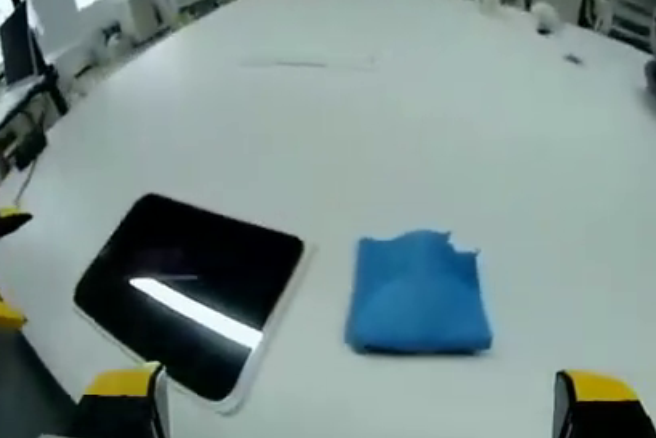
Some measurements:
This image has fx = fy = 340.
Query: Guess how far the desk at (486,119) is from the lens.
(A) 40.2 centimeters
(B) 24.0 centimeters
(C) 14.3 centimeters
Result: (A)
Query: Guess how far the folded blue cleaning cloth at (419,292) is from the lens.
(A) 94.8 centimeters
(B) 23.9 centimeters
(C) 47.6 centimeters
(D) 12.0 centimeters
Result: (B)
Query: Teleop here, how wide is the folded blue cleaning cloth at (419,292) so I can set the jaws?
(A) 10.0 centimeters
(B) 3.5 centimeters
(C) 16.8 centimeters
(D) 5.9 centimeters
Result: (A)
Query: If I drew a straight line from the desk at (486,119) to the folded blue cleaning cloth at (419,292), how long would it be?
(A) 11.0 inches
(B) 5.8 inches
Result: (A)
